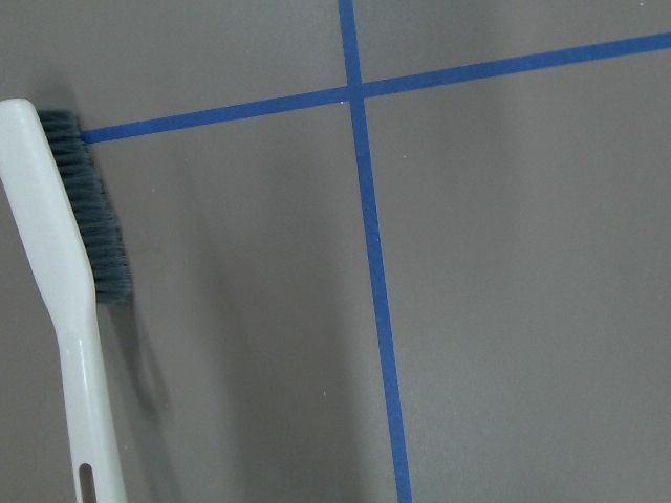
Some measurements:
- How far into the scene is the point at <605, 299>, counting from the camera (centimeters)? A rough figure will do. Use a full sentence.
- In camera coordinates, the point at <605, 299> has a depth of 32 cm.
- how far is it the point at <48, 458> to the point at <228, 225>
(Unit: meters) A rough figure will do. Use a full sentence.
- The point at <48, 458> and the point at <228, 225> sit about 0.23 m from each other.
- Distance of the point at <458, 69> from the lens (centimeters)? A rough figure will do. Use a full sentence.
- The z-distance from the camera to the point at <458, 69> is 32 cm.
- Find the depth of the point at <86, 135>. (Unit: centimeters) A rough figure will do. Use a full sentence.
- The distance from the camera to the point at <86, 135> is 36 cm.
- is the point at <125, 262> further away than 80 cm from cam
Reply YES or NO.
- NO
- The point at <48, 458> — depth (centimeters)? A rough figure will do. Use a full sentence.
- The point at <48, 458> lies at roughly 38 cm from the camera.
